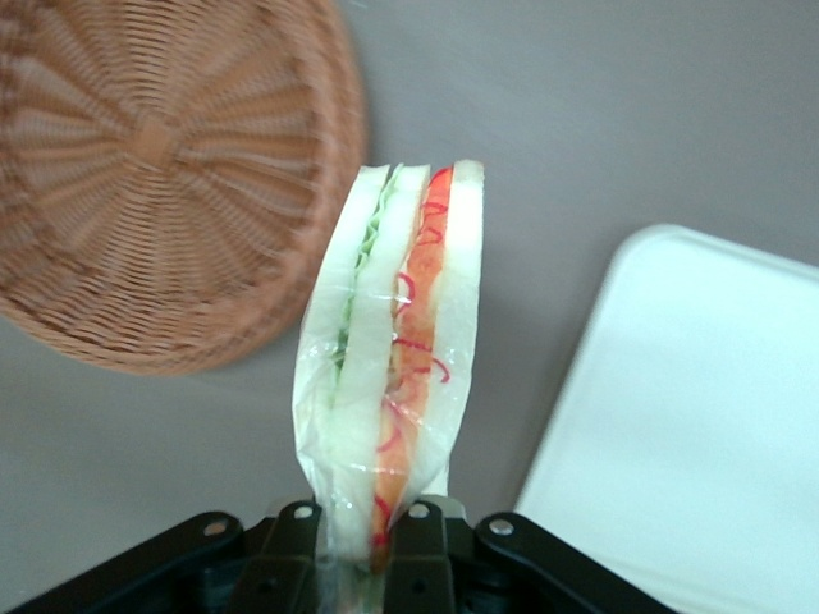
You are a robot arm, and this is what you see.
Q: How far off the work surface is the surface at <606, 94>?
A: It's 0 mm up.
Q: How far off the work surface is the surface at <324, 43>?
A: It's 58 mm up.
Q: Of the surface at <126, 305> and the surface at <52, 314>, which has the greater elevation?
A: The surface at <52, 314> is higher.
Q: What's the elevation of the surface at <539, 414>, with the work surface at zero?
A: Its height is 0 mm.
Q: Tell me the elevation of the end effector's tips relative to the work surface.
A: The drop is 195 mm.
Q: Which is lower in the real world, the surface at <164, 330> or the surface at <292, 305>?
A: It's the surface at <164, 330>.
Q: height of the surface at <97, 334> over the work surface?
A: It's 43 mm up.
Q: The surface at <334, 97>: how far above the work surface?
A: Its height is 56 mm.
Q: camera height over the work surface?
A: The camera is at 341 mm.
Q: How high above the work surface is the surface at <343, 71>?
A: It's 59 mm up.
